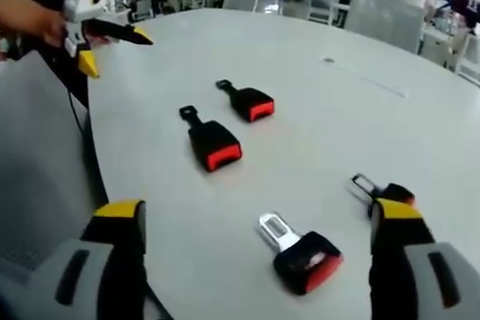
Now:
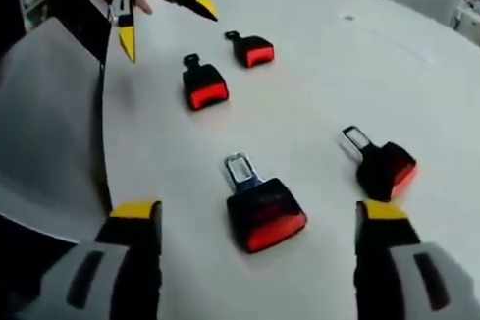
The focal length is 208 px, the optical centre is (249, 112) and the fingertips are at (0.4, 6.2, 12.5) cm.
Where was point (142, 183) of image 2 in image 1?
[185, 253]
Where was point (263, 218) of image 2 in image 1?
[310, 268]
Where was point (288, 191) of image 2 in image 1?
[327, 241]
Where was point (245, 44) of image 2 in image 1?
[245, 98]
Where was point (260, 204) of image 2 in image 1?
[306, 257]
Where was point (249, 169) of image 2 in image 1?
[284, 225]
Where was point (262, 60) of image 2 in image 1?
[263, 114]
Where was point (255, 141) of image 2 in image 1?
[276, 197]
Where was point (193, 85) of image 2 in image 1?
[206, 146]
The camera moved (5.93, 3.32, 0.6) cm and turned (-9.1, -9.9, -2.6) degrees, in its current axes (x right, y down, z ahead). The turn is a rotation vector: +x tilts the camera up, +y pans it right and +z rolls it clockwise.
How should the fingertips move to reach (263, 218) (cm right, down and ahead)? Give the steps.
Match in image 1: (310, 268)
Lens distortion: too large to triangulate
Depth by eye ≈ 12.5 cm
Right of the camera ≈ 0.9 cm
Down from the camera ≈ 7.0 cm
Offset = (right, down, depth) - fingertips = (0.9, 7.0, 12.5) - (0.4, 6.2, 12.5) = (0.5, 0.8, 0.0) cm
Between the fingers? yes
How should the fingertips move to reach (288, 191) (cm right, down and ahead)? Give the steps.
Match in image 1: (327, 241)
Lens distortion: too large to triangulate
Depth by eye ≈ 13.8 cm
Right of the camera ≈ 2.7 cm
Down from the camera ≈ 5.6 cm
Offset = (right, down, depth) - fingertips = (2.7, 5.6, 13.8) - (0.4, 6.2, 12.5) = (2.3, -0.6, 1.3) cm
Between the fingers? maybe
